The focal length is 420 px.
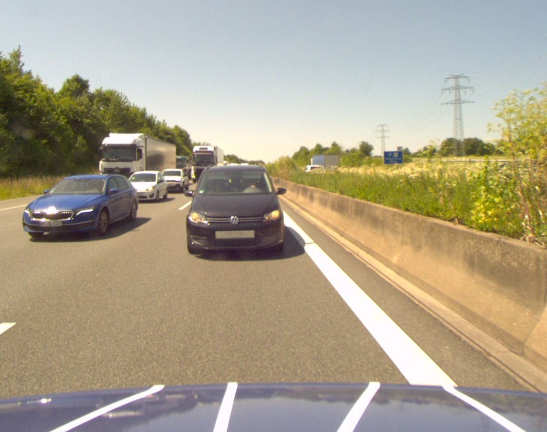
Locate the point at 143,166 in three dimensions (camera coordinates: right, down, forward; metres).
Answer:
(-8.99, -3.41, 27.51)

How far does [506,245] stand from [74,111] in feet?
182

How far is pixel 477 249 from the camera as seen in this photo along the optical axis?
469 cm

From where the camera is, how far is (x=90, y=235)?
29.8ft

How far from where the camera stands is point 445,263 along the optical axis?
5.28 meters

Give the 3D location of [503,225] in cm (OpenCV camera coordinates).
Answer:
(221, 7, 437)

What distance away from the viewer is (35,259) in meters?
7.79

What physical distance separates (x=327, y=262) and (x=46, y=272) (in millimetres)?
4747

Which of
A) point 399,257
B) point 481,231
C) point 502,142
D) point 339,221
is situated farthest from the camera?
point 339,221

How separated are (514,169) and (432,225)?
2021mm

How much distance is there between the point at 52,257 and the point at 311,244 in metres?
5.25

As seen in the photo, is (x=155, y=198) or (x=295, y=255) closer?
(x=295, y=255)

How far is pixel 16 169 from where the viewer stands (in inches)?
1147

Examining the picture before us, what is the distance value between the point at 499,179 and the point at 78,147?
49299 mm

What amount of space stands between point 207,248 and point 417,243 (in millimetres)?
3188

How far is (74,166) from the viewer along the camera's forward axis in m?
40.7

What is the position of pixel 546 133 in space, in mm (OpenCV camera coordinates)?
(2375, -751, 3907)

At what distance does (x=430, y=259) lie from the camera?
5618 mm

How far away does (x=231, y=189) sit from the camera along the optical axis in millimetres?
10024

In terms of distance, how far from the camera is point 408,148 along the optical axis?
214ft

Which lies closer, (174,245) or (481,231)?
(481,231)

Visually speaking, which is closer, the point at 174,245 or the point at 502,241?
the point at 502,241

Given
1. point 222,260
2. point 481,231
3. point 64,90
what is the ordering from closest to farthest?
point 481,231 → point 222,260 → point 64,90
